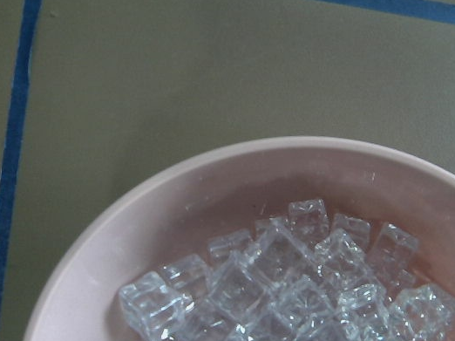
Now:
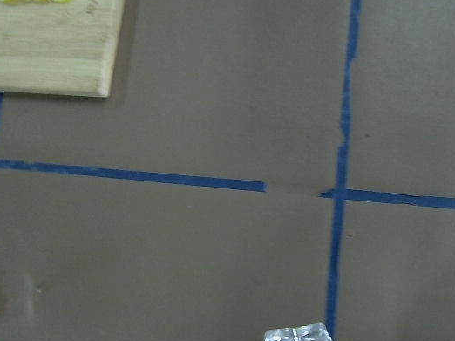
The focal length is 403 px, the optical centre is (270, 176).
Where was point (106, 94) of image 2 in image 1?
out of view
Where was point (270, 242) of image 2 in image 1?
out of view
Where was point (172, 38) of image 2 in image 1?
out of view
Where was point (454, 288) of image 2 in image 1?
[203, 107]
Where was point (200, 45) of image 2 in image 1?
out of view
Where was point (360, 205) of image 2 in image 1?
out of view
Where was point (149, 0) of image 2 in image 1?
out of view
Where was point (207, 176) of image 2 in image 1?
out of view
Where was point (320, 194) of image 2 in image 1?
out of view
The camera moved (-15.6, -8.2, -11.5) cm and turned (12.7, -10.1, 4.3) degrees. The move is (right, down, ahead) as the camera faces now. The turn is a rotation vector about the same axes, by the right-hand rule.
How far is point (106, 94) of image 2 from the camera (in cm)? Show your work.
In image 1: out of view, so can't triangulate
Depth by eye ≈ 43.0 cm
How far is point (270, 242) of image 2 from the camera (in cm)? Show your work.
In image 1: out of view, so can't triangulate
Depth by eye ≈ 38.1 cm
